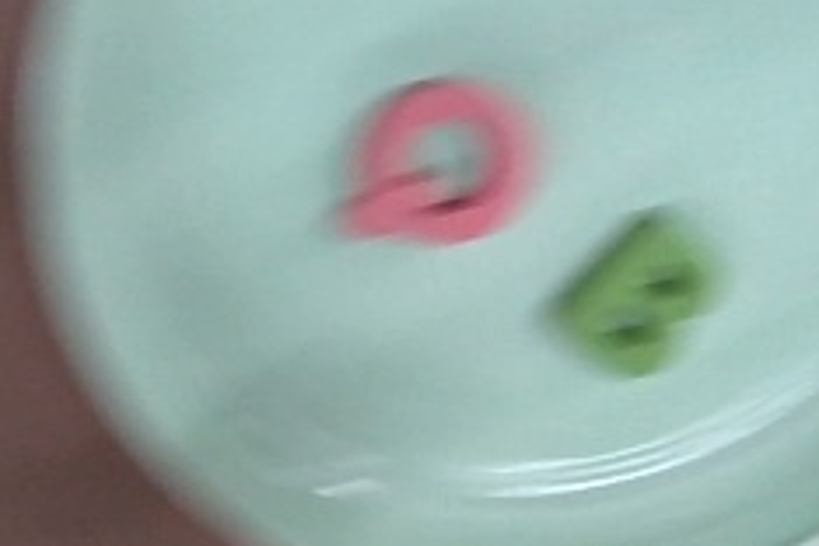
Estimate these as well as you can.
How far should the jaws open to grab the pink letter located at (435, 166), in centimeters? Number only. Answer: 3.3
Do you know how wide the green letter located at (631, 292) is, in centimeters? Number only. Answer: 2.2
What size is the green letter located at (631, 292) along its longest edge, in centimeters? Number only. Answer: 3.1
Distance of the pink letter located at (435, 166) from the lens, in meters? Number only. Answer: 0.261
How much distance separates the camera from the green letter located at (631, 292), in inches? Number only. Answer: 10.6
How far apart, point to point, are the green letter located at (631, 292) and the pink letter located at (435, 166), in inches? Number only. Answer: 1.9
